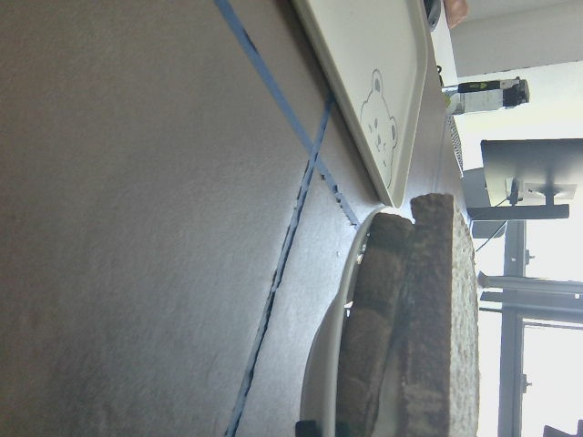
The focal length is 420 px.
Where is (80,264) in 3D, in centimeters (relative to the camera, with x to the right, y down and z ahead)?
(-7.5, 1.5, 15.0)

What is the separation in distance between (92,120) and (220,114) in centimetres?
7.6

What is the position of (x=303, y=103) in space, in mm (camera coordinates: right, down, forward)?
(8, -83, 297)

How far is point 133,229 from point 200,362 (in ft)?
0.25

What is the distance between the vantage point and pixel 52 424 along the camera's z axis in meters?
0.14

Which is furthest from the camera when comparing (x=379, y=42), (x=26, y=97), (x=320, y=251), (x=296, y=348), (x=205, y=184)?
(x=379, y=42)

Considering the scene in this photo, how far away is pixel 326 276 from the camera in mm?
334

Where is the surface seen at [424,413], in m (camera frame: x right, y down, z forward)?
(0.040, 0.058, 0.127)

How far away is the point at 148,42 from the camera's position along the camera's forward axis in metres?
0.18

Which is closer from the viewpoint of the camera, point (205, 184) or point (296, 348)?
point (205, 184)

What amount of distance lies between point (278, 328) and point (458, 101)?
2.925ft

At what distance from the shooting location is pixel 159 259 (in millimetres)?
182

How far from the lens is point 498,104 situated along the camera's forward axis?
94.8 centimetres

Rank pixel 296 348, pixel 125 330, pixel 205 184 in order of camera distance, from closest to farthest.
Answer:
pixel 125 330 < pixel 205 184 < pixel 296 348

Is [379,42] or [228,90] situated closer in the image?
[228,90]

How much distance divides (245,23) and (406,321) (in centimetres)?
18.2

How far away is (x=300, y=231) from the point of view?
294 mm

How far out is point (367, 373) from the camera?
143 mm

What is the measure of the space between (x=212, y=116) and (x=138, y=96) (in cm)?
4.7

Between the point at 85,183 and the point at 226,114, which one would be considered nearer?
the point at 85,183

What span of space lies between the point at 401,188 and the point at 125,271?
0.37m

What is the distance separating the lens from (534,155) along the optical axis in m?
1.03

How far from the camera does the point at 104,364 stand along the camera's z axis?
159 millimetres
